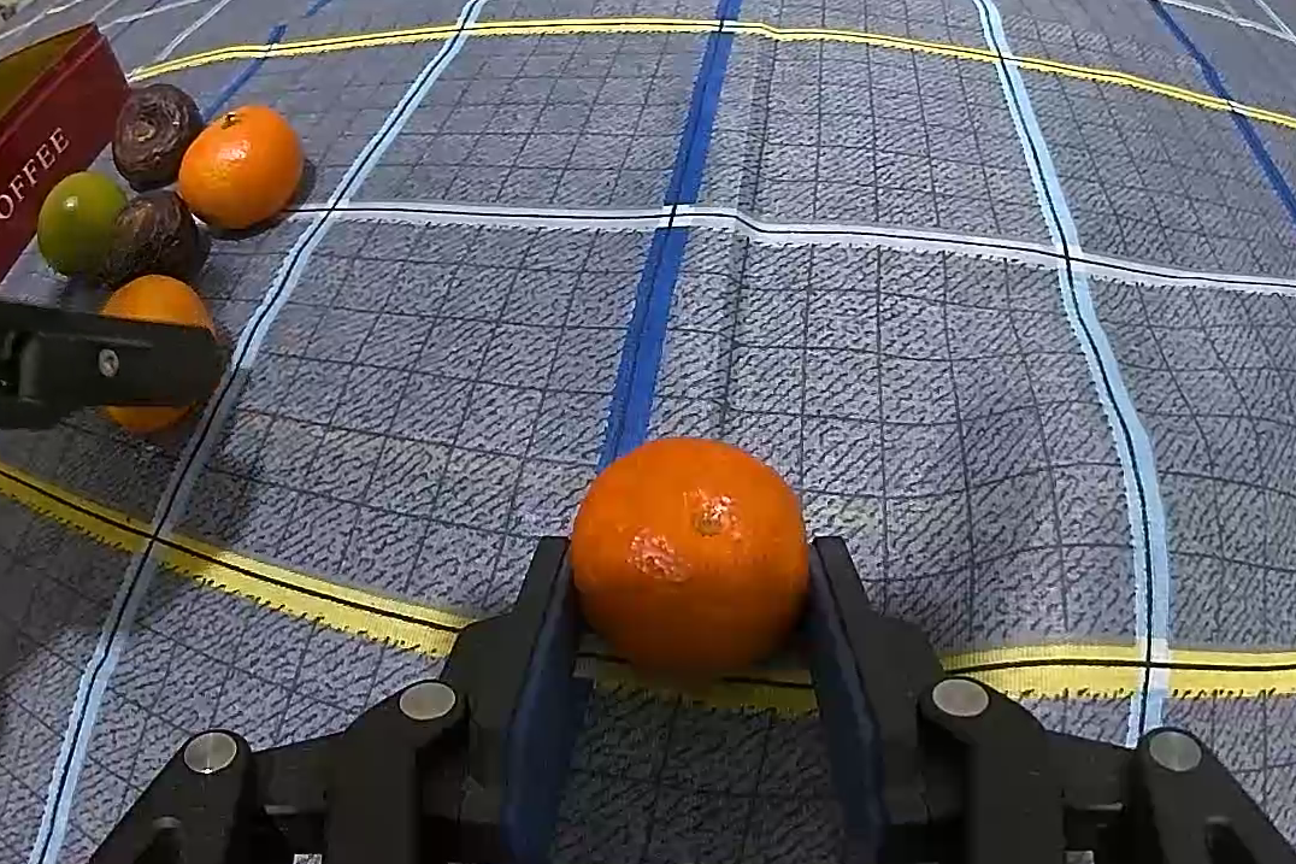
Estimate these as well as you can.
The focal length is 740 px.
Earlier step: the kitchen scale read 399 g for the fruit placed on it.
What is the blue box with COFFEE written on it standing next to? The box is red, beside some fruit.
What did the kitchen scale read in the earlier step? The kitchen scale read 399 g.
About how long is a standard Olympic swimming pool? A standard Olympic swimming pool is 50 metres long.
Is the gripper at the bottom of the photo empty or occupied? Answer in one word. Occupied
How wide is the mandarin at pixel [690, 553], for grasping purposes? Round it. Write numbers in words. Four centimetres
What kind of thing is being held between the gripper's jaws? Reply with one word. Fruit
